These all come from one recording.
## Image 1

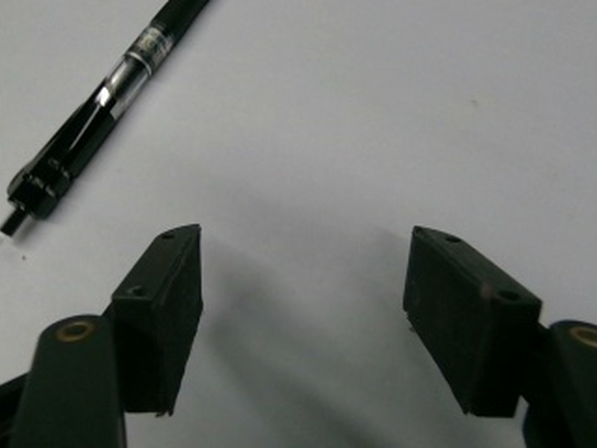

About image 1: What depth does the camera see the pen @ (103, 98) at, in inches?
The camera's distance to the pen @ (103, 98) comes out to 5.3 inches.

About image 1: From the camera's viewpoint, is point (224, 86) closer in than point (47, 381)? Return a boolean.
false

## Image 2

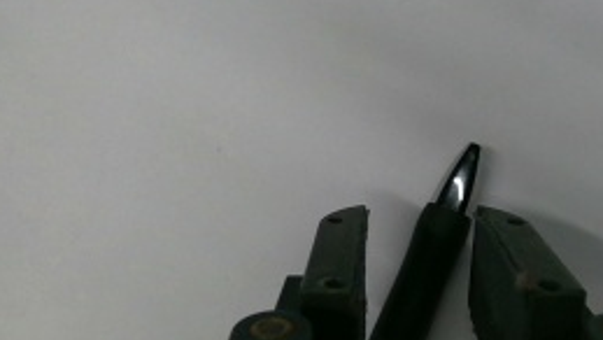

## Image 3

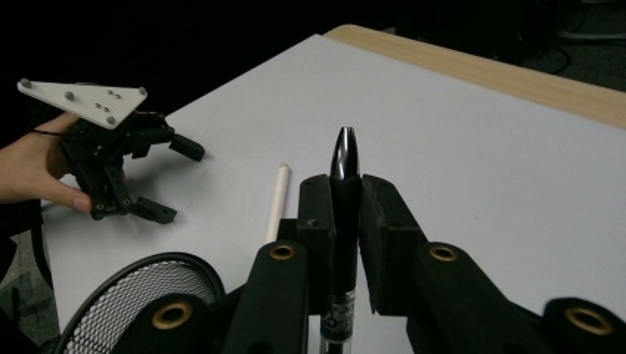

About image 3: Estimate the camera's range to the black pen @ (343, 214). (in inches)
The camera sees the black pen @ (343, 214) at a depth of 4.0 inches.

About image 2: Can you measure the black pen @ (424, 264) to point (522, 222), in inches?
In the real scene, the black pen @ (424, 264) and point (522, 222) are separated by 1.1 inches, point to point.

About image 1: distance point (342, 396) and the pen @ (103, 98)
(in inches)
Point (342, 396) and the pen @ (103, 98) are 4.8 inches apart.

